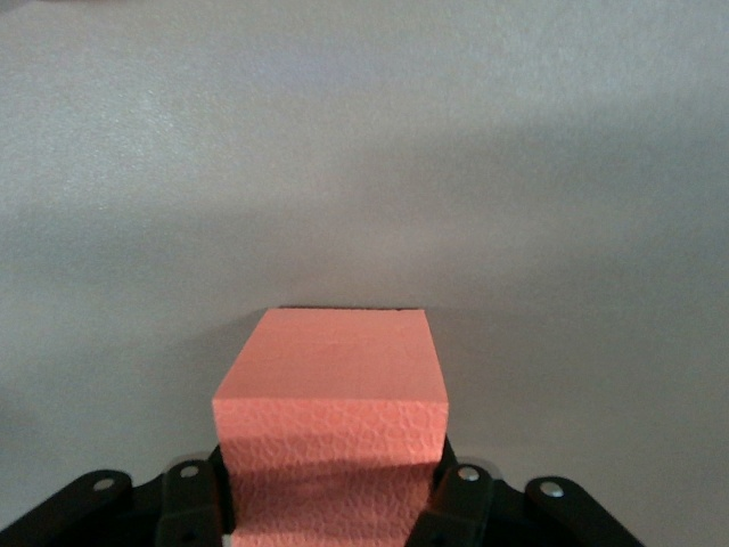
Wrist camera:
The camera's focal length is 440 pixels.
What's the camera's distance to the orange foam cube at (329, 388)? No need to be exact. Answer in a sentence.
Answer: Seen from the camera, the orange foam cube at (329, 388) lies at a depth of 12 centimetres.
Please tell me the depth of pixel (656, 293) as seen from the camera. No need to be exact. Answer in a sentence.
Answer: The depth at pixel (656, 293) is 17 centimetres.
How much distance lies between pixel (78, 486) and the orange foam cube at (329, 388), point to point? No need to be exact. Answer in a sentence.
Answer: A straight line from pixel (78, 486) to the orange foam cube at (329, 388) would be 6 centimetres long.
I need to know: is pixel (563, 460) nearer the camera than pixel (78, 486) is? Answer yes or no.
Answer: No
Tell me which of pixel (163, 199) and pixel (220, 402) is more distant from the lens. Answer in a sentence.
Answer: Between pixel (163, 199) and pixel (220, 402), the greater distance from the camera belongs to pixel (163, 199).
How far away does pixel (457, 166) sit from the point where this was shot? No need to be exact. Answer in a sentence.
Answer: The range from the camera to pixel (457, 166) is 16 centimetres.
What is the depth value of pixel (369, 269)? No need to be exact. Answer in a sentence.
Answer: The image puts pixel (369, 269) at a depth of 17 centimetres.
